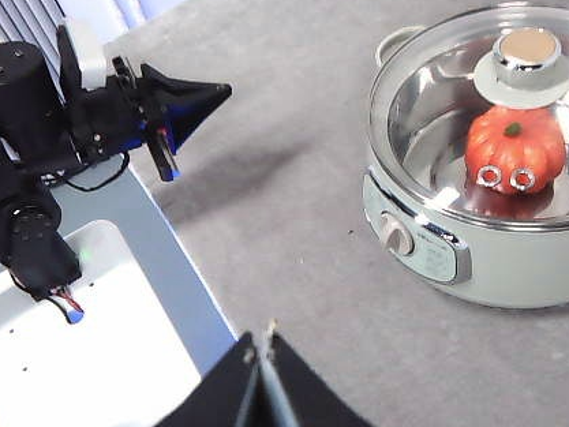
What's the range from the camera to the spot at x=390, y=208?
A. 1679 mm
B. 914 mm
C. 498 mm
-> C
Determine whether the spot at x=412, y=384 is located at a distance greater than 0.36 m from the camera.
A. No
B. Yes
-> B
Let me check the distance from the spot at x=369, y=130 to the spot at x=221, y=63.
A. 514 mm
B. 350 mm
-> B
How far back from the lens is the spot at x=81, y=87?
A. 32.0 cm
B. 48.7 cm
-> B
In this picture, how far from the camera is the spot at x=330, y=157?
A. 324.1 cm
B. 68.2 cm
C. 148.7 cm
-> B
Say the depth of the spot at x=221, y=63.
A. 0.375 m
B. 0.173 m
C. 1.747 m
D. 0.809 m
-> D
